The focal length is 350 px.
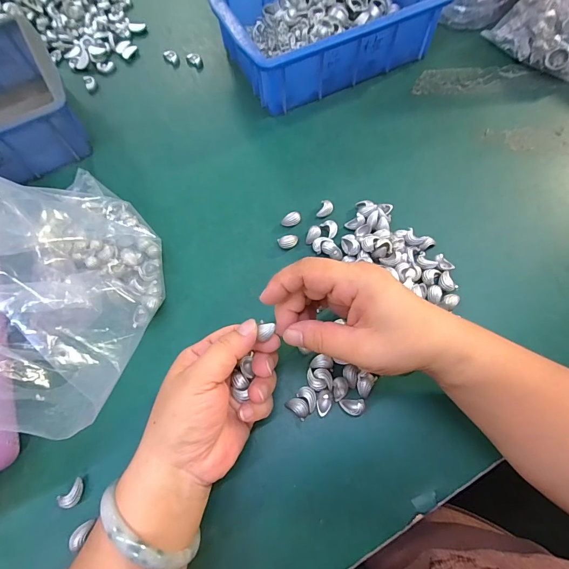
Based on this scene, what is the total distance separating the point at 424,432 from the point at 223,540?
169mm

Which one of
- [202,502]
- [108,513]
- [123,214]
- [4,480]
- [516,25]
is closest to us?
[108,513]

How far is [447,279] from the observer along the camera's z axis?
31.1 centimetres

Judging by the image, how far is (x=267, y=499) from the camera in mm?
257

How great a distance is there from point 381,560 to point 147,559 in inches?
7.04

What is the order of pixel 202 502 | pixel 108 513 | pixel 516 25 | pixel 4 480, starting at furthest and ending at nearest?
pixel 516 25, pixel 4 480, pixel 202 502, pixel 108 513

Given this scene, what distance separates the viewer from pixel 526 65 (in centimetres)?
41.7

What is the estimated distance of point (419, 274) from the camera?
0.315m

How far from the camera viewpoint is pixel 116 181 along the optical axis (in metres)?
0.381

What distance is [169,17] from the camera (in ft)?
1.611

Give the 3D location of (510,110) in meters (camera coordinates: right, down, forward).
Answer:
(0.258, -0.199, 0.395)

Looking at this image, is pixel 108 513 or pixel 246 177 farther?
pixel 246 177

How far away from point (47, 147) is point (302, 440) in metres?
0.391

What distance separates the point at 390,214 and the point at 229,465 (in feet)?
0.878

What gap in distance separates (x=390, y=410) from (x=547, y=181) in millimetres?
286

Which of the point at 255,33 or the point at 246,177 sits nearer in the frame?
the point at 246,177

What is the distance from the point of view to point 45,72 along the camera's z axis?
357mm

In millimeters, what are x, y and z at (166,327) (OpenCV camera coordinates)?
(-108, 40, 316)

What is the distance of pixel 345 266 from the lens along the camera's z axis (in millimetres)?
212

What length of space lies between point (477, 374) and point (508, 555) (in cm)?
10.4

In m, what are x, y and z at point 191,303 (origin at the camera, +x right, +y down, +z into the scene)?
(-0.087, 0.018, 0.326)

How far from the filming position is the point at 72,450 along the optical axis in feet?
0.911
